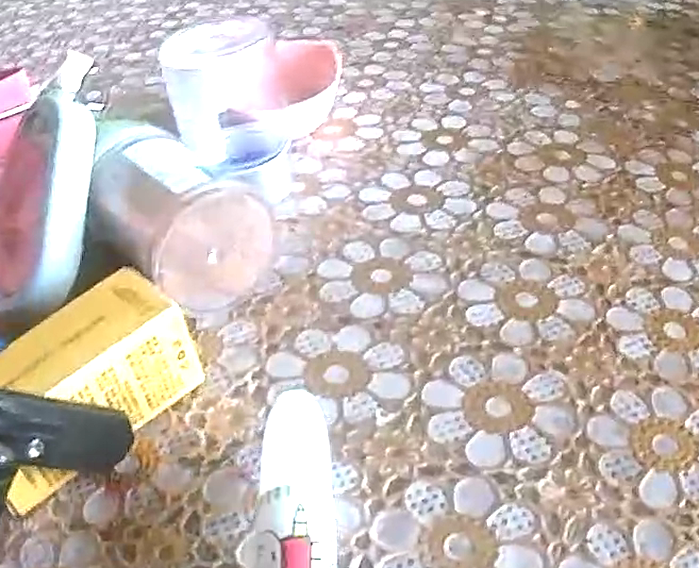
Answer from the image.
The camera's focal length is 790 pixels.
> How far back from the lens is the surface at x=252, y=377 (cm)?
around 23.5 centimeters
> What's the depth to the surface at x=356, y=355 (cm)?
around 23.7 centimeters
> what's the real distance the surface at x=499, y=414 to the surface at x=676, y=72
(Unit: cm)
around 24.1 centimeters
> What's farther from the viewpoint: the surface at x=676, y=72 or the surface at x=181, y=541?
the surface at x=676, y=72
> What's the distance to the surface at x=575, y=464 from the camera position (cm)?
around 20.1 centimeters
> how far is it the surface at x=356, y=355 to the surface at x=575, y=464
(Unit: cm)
around 7.3 centimeters
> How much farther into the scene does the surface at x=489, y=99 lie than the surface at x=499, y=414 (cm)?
around 13.5 centimeters
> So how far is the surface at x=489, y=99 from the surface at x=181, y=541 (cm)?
around 24.3 centimeters
